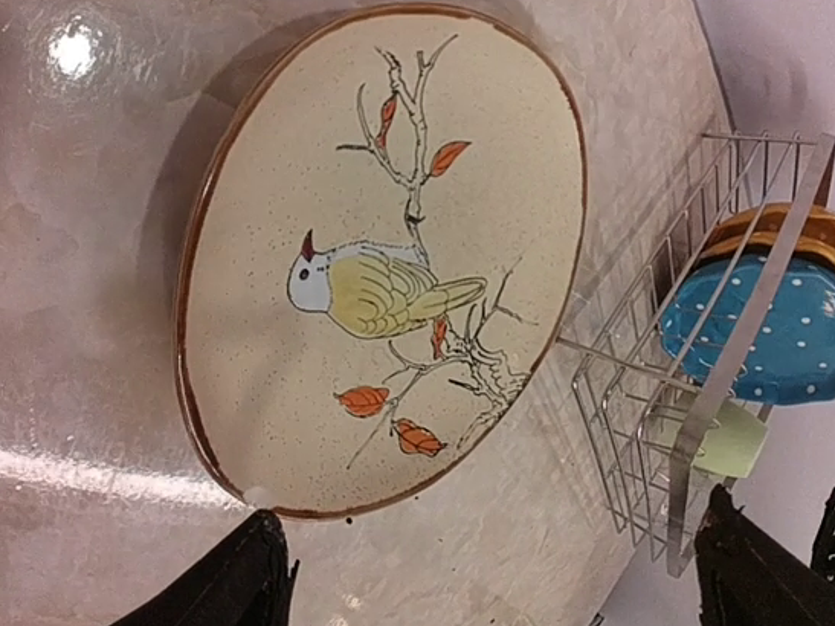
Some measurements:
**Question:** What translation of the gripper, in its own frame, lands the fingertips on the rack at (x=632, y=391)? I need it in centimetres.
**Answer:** right 13.9 centimetres, down 22.6 centimetres, forward 32.1 centimetres

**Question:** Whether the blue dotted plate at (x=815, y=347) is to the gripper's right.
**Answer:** yes

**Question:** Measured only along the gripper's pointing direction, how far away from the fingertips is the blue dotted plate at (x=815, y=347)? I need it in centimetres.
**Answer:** approx. 26.1 centimetres

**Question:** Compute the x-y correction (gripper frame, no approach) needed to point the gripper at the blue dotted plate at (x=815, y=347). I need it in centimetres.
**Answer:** right 28.0 centimetres, down 14.3 centimetres

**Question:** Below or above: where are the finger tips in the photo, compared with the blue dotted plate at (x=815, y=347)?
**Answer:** below

